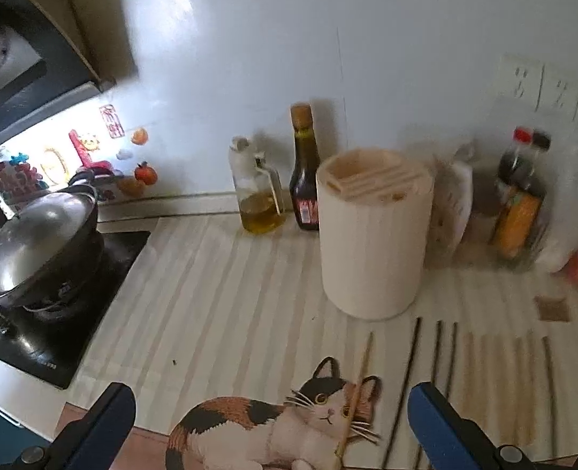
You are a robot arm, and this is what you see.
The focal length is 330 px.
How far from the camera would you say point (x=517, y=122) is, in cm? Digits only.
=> 40.6
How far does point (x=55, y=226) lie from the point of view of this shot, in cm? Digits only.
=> 47.8
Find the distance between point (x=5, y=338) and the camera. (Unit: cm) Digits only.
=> 47.5
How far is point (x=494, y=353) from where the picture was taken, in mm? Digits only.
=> 374
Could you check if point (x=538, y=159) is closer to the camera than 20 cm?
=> Nope
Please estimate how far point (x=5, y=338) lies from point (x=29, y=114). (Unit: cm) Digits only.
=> 46.1
